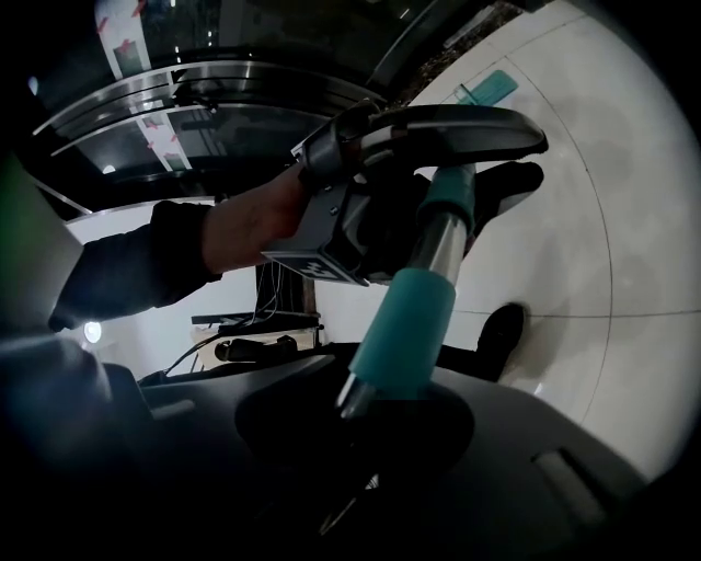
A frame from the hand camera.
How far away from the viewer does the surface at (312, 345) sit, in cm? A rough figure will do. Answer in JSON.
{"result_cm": 205}

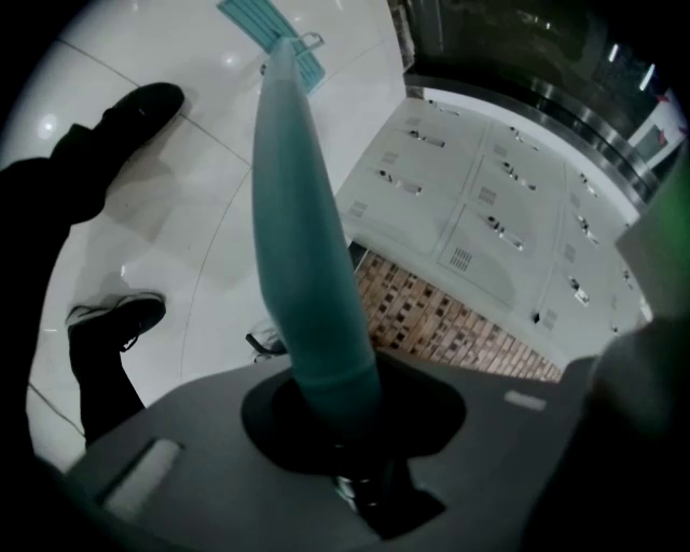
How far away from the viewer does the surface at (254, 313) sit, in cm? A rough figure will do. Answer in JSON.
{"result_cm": 61}

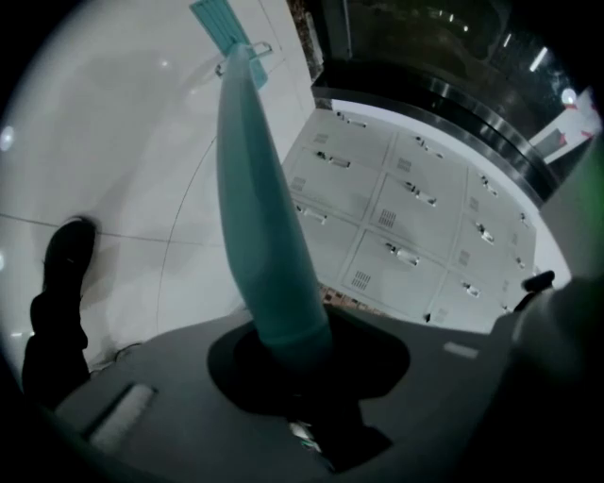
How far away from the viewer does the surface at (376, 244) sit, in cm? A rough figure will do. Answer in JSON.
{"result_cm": 52}

